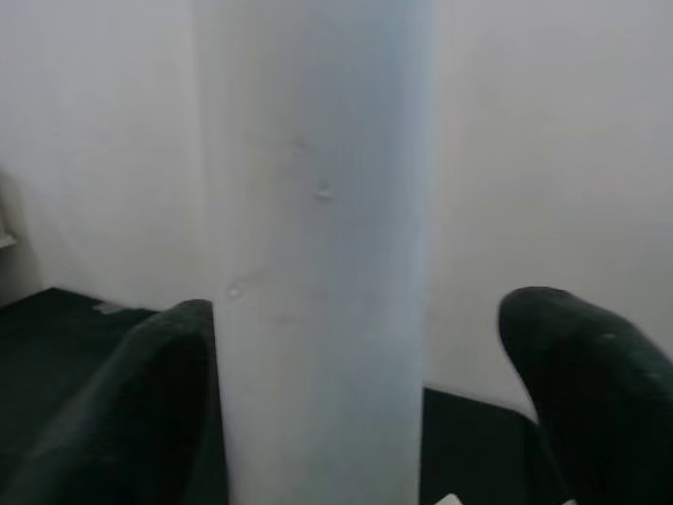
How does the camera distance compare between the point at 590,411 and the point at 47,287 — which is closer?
the point at 590,411

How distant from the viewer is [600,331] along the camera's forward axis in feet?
0.251

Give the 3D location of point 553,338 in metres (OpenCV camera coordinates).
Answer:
(0.038, 0.015, 0.084)

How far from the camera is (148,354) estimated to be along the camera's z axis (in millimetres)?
75

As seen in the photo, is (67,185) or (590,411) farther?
(67,185)

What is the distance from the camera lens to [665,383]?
0.064 meters

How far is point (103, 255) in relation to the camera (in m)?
0.824

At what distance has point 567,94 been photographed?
0.440 metres

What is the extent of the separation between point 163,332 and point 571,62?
46.4 cm

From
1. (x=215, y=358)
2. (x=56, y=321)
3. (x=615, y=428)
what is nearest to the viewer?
(x=615, y=428)

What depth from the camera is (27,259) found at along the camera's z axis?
0.928m

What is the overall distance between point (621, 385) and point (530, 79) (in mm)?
445

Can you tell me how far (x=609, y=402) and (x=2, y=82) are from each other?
98.4 cm

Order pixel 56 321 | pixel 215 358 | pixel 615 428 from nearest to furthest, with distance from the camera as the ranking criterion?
pixel 615 428, pixel 215 358, pixel 56 321

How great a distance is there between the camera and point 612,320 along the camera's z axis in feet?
0.256

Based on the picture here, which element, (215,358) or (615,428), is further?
(215,358)

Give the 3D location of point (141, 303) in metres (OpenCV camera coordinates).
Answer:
(-0.337, 0.088, 0.824)

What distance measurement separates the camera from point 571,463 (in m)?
0.075

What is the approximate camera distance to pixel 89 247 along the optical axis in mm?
833

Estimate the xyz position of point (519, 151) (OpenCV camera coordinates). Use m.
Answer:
(0.182, -0.100, 0.472)

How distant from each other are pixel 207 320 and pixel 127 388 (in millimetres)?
23

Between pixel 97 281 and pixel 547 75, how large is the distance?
30.75 inches

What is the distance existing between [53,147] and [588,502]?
2.968 ft
